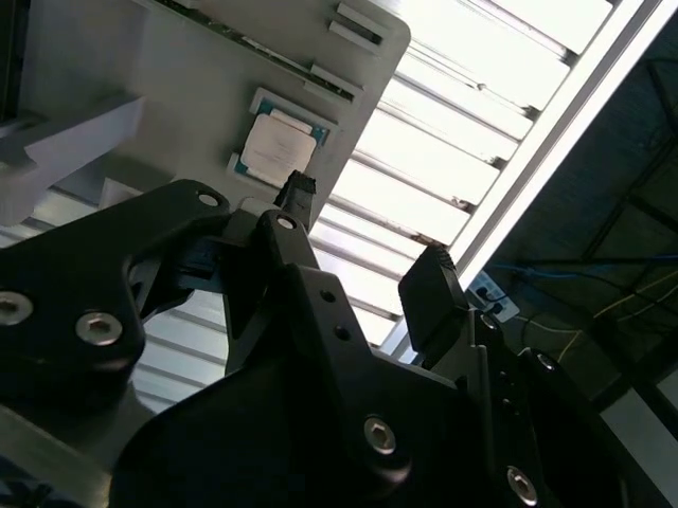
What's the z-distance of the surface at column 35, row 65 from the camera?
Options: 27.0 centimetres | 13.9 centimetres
27.0 centimetres
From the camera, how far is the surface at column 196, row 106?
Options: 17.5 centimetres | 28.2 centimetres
28.2 centimetres
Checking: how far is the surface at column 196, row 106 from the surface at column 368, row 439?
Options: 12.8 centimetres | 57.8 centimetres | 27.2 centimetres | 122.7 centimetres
27.2 centimetres
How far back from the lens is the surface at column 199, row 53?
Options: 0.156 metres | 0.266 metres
0.266 metres
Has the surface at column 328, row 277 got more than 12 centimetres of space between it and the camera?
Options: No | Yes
No
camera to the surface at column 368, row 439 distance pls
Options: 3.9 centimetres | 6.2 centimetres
6.2 centimetres
